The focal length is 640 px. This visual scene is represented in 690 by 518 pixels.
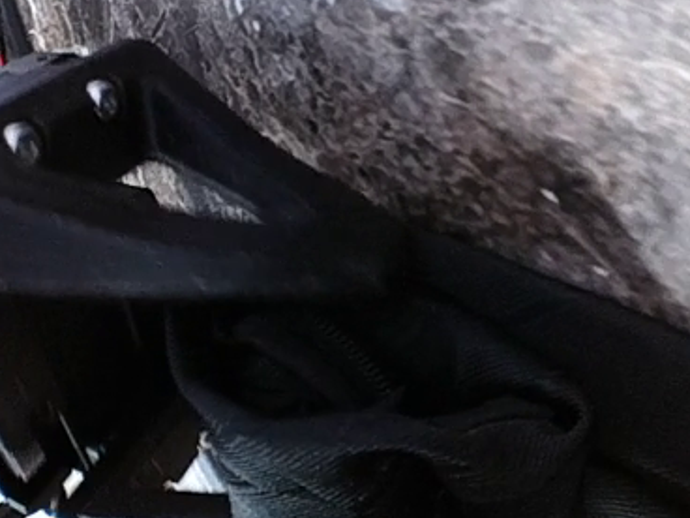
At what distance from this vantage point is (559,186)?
0.077 metres

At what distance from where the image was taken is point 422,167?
0.320ft

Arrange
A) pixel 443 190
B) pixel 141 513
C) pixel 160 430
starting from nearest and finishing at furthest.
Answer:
pixel 443 190 → pixel 141 513 → pixel 160 430

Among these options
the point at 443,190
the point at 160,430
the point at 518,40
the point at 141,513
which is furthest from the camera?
the point at 160,430

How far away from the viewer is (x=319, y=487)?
95 millimetres

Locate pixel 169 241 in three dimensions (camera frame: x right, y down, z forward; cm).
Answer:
(-2.5, -0.2, 8.9)

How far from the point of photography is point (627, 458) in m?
0.080

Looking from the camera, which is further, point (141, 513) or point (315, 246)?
point (141, 513)

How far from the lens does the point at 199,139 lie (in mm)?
115

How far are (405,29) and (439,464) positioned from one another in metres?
0.062

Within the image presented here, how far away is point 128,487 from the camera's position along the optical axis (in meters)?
0.135

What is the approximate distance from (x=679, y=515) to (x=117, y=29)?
209mm

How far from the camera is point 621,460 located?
8.1 centimetres

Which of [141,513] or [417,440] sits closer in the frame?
[417,440]

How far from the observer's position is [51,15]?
0.289m

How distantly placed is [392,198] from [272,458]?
46 millimetres

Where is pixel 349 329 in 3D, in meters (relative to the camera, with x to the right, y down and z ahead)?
(0.001, 0.011, 0.102)

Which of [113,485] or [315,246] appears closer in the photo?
[315,246]

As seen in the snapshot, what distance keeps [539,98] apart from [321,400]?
5.8cm

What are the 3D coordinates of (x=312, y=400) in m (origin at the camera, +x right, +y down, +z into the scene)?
(-0.006, 0.023, 0.104)

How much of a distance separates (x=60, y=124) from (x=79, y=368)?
2.35 inches

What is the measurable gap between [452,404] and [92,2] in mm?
206

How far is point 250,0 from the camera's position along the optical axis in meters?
0.123
